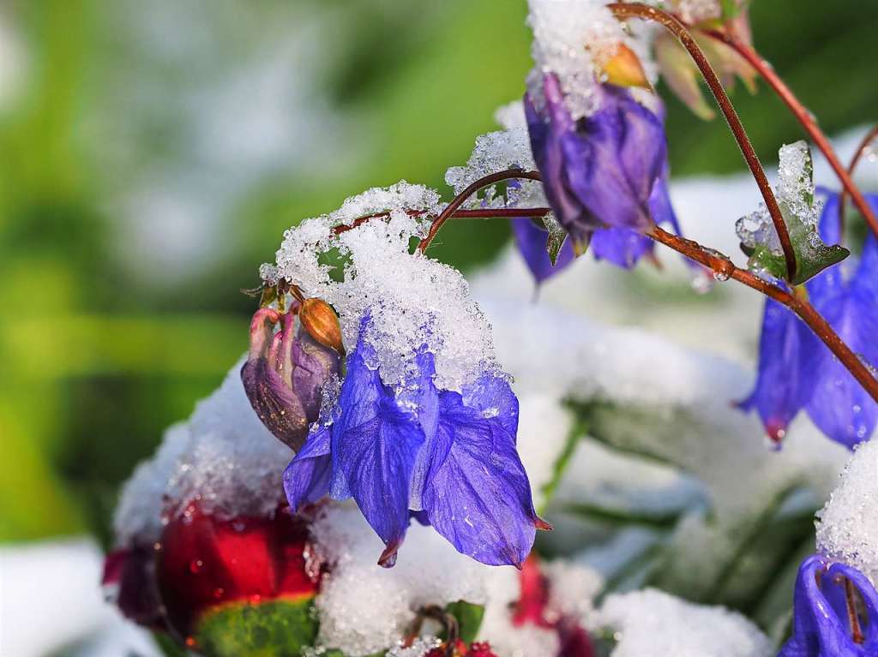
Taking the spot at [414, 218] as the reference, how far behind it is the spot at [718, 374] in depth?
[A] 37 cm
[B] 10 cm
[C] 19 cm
B
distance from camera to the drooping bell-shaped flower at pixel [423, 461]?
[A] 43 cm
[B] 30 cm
B
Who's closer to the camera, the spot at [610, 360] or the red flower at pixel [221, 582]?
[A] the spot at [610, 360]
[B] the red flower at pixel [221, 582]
B
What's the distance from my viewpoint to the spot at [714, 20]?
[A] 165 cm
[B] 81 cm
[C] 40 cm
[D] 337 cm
C
